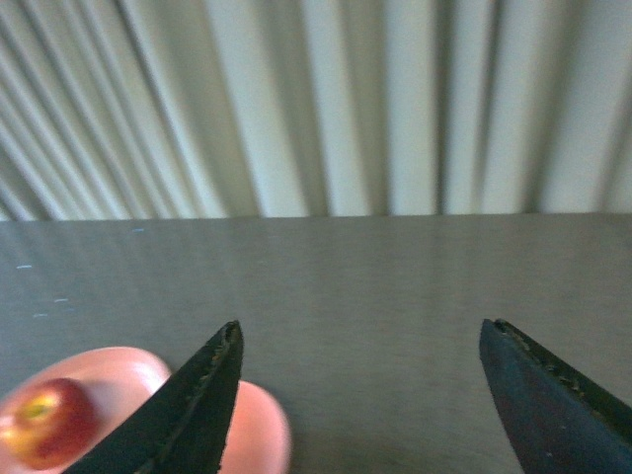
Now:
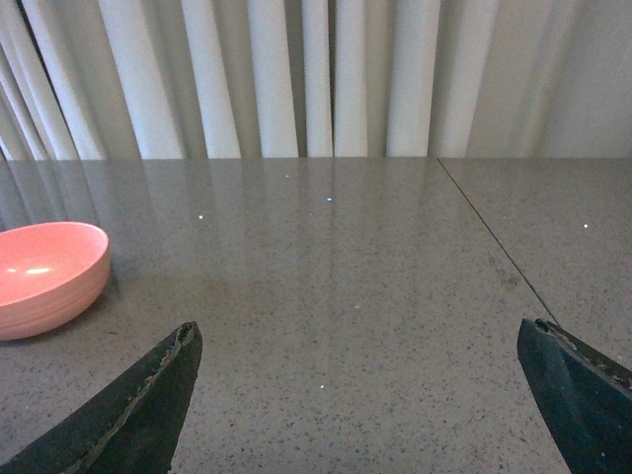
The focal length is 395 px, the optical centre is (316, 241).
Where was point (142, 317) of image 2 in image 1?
out of view
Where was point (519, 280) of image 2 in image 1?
out of view
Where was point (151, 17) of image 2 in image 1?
[277, 75]
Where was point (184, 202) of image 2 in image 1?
[322, 295]
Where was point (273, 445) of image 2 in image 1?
out of view
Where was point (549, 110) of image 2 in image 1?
out of view
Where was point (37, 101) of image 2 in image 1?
[165, 166]
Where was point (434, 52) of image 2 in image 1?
[627, 93]
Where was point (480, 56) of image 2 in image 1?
out of view
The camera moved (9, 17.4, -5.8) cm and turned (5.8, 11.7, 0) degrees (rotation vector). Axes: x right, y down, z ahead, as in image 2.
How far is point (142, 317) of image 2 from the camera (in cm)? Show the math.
In image 1: out of view, so can't triangulate
Depth: about 33.4 cm
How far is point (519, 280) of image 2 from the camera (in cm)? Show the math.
In image 1: out of view, so can't triangulate
Depth: about 37.4 cm
